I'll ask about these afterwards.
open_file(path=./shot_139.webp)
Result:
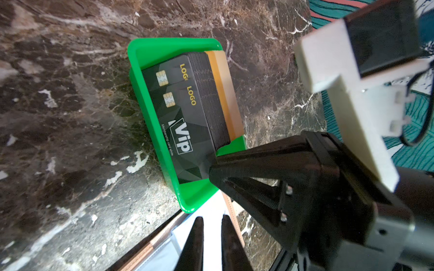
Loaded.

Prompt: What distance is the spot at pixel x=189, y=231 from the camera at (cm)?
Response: 17.2 cm

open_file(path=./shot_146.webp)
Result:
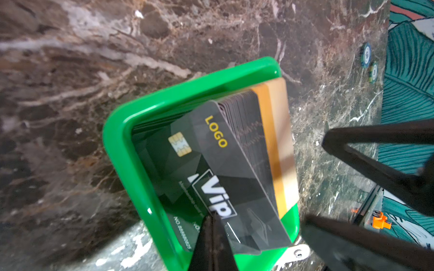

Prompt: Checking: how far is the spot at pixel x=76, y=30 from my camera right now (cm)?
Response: 7.1 cm

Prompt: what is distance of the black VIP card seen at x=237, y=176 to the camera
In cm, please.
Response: 8.0 cm

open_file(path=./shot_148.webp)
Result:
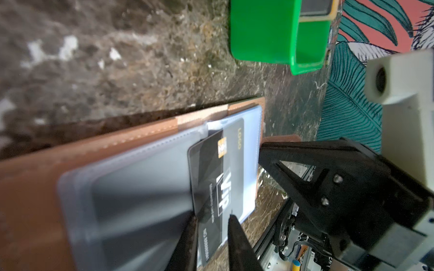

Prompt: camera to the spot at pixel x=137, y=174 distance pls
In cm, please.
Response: 6.1 cm

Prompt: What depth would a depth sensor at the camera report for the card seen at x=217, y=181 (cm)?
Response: 10.5 cm

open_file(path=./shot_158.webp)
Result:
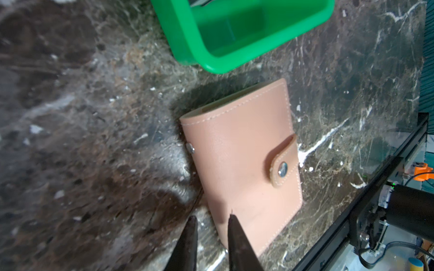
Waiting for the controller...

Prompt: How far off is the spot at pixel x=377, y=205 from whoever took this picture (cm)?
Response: 27.0 cm

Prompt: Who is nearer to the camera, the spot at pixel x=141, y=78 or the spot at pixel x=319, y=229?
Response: the spot at pixel x=141, y=78

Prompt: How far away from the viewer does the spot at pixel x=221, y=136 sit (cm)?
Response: 9.0 cm

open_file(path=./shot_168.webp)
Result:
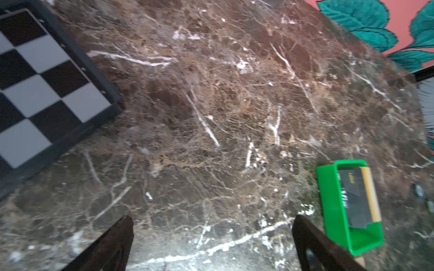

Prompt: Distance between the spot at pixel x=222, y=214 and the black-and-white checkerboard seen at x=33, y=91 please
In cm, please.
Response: 23.2 cm

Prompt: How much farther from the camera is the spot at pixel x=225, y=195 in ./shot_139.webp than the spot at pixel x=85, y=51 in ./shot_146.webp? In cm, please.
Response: 13.7 cm

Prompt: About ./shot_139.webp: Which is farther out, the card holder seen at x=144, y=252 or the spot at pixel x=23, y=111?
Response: the card holder seen at x=144, y=252

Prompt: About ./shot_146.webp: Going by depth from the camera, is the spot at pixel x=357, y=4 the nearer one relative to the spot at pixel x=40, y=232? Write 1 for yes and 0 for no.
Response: 0

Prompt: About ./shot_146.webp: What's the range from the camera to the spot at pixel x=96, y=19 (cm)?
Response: 7.5 cm

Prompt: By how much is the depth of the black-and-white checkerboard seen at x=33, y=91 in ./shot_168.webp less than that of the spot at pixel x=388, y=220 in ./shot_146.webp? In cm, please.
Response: 42.6 cm

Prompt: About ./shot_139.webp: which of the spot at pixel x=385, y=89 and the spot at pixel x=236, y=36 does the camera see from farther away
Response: the spot at pixel x=236, y=36

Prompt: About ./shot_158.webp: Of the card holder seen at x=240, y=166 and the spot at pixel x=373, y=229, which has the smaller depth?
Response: the card holder seen at x=240, y=166

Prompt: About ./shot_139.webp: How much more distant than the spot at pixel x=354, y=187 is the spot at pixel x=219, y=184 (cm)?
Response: 5.2 cm

